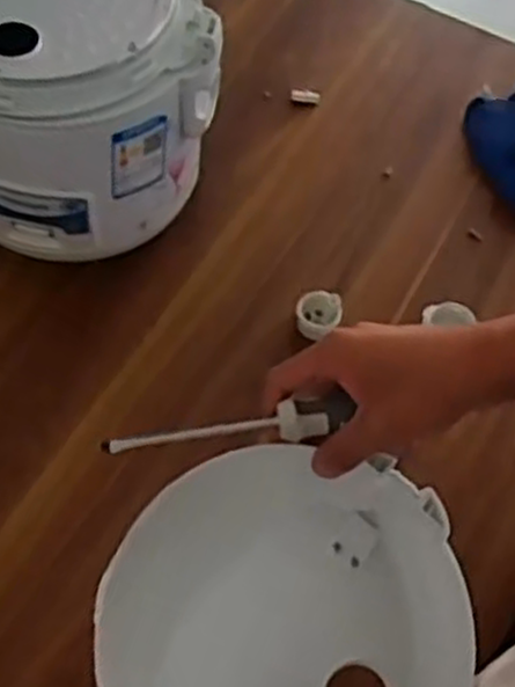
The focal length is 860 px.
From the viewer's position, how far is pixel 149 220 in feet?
2.25

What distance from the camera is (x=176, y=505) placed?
47.1cm

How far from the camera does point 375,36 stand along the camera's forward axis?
899mm

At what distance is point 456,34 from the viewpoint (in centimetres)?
91.4

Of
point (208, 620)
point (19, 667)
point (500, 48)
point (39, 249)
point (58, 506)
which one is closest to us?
point (208, 620)

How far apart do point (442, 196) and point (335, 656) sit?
0.44m

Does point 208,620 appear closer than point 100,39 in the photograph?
Yes

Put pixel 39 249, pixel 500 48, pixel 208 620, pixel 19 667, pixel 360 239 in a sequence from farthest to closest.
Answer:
1. pixel 500 48
2. pixel 360 239
3. pixel 39 249
4. pixel 19 667
5. pixel 208 620

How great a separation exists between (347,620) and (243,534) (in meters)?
0.08

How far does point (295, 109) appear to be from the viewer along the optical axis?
839 millimetres

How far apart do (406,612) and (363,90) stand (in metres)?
0.54

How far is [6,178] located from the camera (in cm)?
61.0

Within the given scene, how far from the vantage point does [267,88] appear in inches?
33.66

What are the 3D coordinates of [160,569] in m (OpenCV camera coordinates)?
(-0.053, 0.122, 0.466)

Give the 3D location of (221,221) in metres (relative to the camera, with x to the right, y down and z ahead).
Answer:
(-0.031, -0.103, 0.735)

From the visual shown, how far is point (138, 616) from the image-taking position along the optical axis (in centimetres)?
45.5

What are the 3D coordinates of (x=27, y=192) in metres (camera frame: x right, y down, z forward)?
(-0.165, -0.108, 0.617)

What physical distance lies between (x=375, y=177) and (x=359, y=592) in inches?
16.37

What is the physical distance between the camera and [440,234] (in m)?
0.76

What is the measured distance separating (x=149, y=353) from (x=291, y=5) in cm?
44.7

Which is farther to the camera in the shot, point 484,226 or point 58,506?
point 484,226

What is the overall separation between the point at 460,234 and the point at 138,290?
28.9 centimetres

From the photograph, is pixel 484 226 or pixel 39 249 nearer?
pixel 39 249
